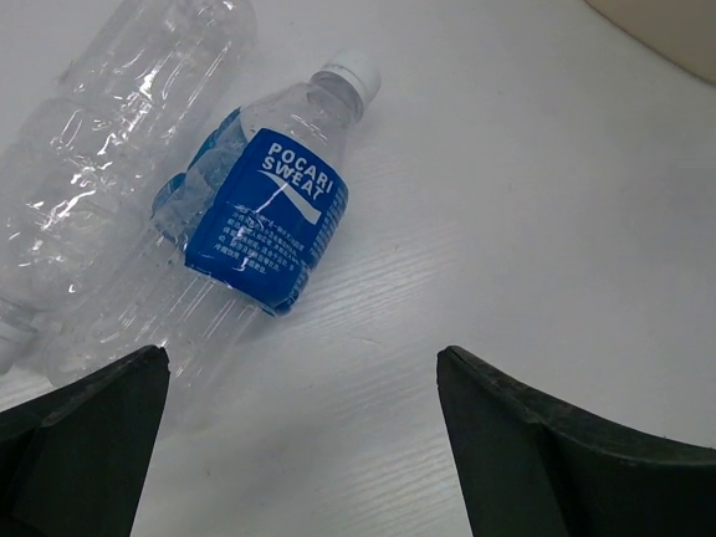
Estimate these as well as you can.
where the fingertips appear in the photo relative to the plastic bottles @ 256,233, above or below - Below.
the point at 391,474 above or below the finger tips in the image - Below.
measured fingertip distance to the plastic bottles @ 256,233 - 64 mm.
